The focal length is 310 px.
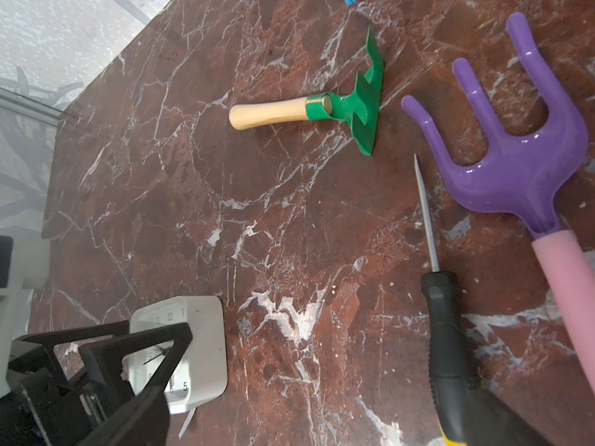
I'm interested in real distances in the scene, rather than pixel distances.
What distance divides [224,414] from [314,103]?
10.29 inches

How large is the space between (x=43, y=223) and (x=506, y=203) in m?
0.81

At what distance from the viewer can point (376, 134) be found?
23.5 cm

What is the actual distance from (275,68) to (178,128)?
0.16m

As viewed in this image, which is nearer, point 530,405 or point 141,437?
point 141,437

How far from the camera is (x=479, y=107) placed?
0.19m

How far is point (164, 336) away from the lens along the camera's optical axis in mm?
242

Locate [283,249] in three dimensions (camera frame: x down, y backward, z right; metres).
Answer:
(0.022, -0.272, -0.011)

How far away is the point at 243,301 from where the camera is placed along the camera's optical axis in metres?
0.29

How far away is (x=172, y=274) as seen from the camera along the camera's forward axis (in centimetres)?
36.5

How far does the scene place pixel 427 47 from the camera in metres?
0.22

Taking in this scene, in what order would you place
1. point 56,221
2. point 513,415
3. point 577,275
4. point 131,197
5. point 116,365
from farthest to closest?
1. point 56,221
2. point 131,197
3. point 116,365
4. point 577,275
5. point 513,415

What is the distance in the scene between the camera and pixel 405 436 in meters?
0.19

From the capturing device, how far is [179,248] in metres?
0.37

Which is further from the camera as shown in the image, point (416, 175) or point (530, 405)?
point (416, 175)

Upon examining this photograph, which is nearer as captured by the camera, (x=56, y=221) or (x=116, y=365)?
(x=116, y=365)

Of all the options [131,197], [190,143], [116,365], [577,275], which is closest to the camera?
[577,275]

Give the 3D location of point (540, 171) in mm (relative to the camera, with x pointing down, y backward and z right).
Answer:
(-25, -158, 128)

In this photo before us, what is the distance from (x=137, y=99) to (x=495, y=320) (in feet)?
1.77

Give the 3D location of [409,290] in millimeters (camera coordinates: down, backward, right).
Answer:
(41, -202, 74)

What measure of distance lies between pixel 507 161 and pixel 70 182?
2.326 ft

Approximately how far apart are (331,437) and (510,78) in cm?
24.8

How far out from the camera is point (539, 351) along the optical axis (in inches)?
6.16
